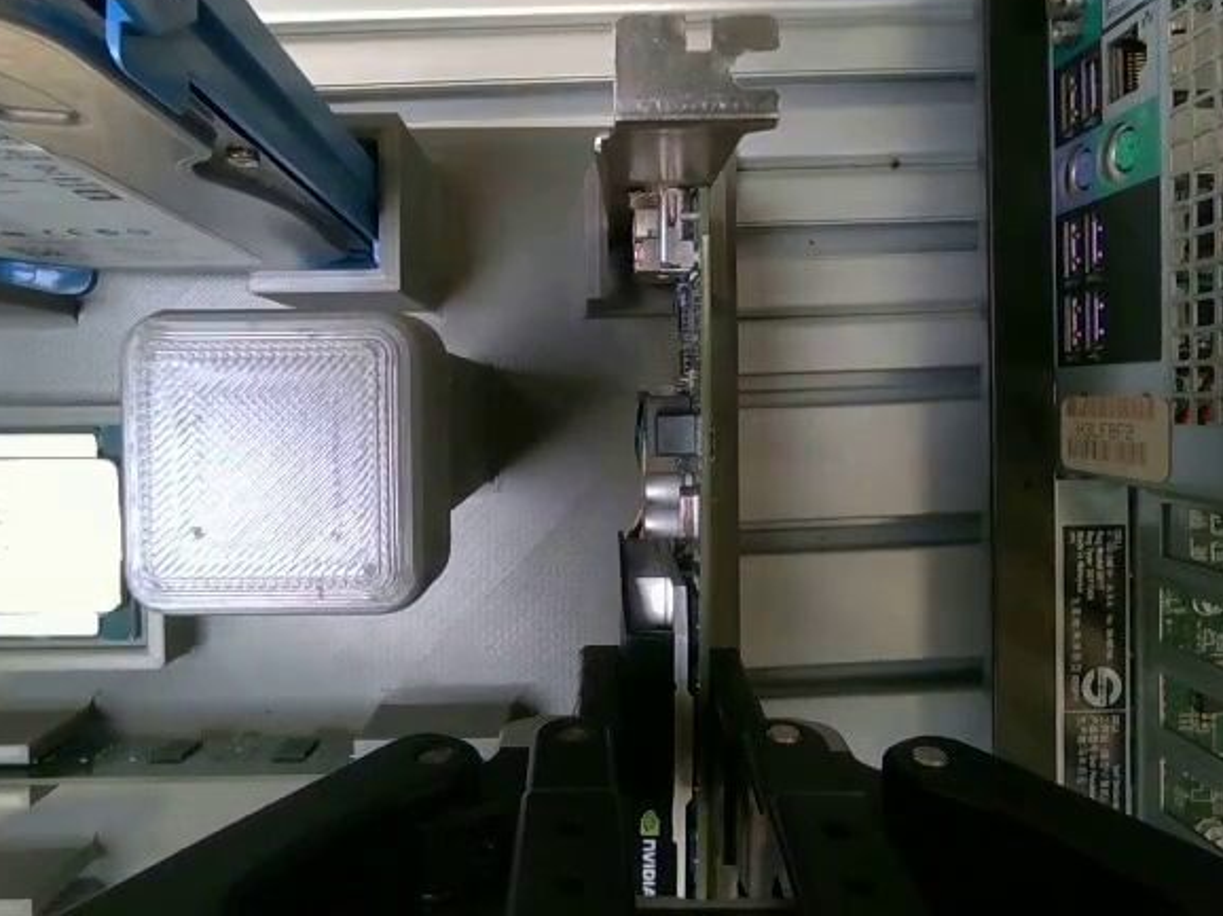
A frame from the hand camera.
Hey, which is nearer the camera, the processor chip or the translucent white block?
a) the translucent white block
b) the processor chip

a) the translucent white block

Measure the width of the translucent white block from the image.
a) 0.01 m
b) 0.02 m
c) 0.03 m

c) 0.03 m

